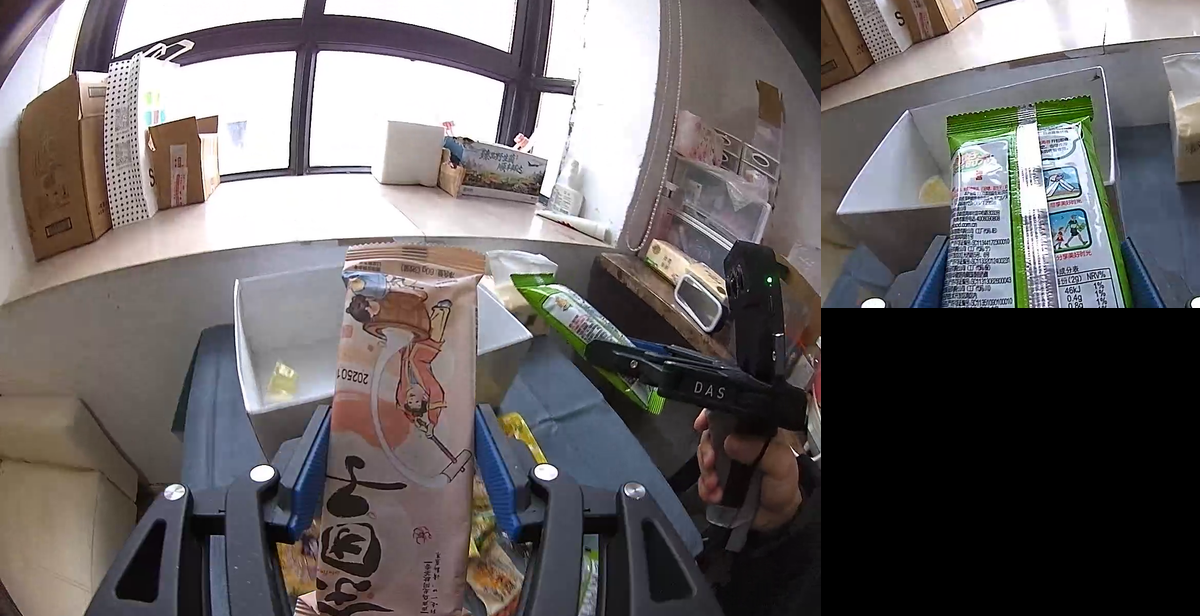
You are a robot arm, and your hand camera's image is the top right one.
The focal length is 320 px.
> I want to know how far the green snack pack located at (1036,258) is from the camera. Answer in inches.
Roughly 3.9 inches.
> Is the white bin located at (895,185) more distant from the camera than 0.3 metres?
yes
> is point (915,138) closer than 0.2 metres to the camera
no
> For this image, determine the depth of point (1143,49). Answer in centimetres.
Looks like 38.5 centimetres.
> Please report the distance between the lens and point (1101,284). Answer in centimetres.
It's 9.2 centimetres away.
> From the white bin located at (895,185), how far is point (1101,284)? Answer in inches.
I get 14.7 inches.
